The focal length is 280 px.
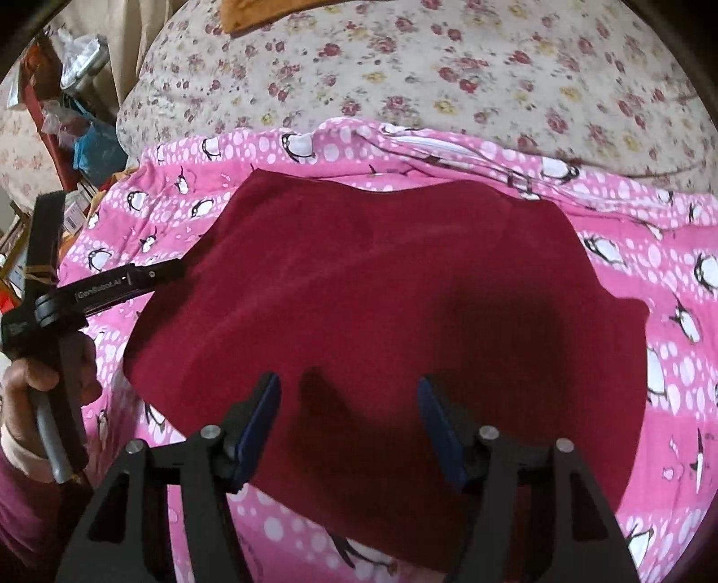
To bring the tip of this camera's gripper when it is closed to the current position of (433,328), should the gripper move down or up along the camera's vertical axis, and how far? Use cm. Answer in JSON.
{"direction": "up", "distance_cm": 2.5}

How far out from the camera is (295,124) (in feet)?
0.997

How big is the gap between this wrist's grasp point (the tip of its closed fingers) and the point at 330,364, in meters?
0.016

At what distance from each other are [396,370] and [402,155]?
0.249 m

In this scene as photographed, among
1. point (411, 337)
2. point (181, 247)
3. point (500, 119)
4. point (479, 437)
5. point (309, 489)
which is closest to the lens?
point (479, 437)

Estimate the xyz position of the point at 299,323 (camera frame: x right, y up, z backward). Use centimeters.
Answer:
(-2.8, -1.0, -15.8)

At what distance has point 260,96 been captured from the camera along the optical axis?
30.9cm

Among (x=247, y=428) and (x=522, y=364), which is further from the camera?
(x=522, y=364)

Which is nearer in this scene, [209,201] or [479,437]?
[479,437]

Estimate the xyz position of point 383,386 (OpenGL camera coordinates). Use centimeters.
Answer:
(1.7, -3.9, -12.9)

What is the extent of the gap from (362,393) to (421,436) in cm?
3.5

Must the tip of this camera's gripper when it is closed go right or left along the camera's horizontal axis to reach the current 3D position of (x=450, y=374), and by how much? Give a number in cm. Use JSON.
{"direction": "right", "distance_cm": 4.9}

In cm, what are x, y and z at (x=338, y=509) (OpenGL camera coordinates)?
(-0.4, -9.1, -9.9)

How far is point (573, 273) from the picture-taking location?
0.443ft

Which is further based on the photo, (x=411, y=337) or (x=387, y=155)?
(x=387, y=155)

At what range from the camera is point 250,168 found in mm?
342

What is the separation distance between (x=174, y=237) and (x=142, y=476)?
406 mm

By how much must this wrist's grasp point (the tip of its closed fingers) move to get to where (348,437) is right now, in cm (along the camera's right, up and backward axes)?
(0.0, -2.5, 1.1)

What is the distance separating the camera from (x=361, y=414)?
0.405 ft

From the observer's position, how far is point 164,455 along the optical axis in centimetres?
6.1

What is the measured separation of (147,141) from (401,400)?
70.5cm

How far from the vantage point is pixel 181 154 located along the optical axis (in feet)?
1.265

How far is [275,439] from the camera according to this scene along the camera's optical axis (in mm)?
122

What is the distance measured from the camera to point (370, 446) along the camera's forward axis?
0.373 feet

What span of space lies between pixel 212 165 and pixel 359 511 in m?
0.483

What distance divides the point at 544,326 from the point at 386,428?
10.4 cm

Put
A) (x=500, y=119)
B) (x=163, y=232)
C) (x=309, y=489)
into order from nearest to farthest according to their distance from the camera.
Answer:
(x=309, y=489) → (x=500, y=119) → (x=163, y=232)
